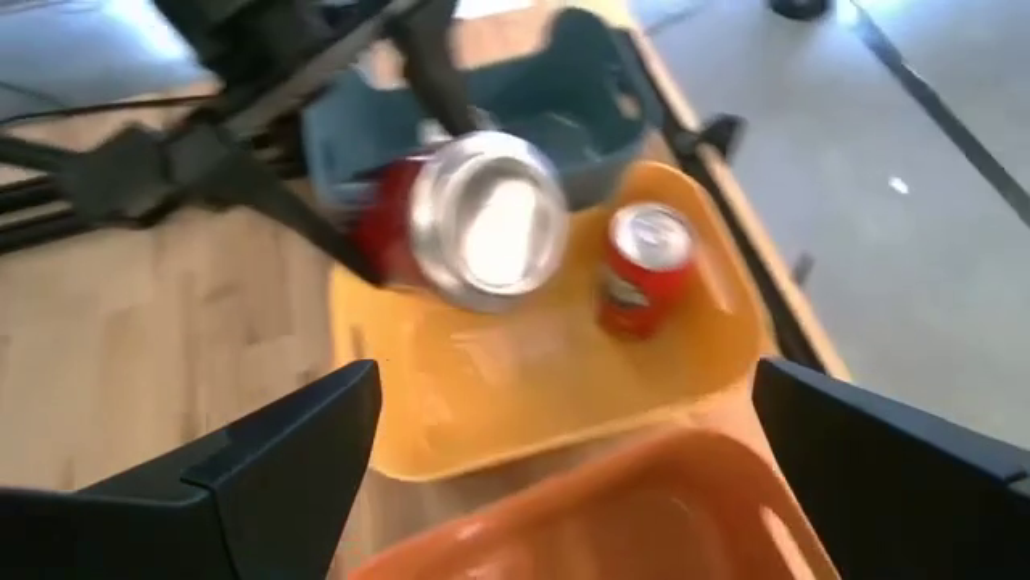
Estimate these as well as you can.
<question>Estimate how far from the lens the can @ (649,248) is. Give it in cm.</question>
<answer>35</answer>
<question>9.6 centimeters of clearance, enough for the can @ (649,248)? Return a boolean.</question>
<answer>true</answer>
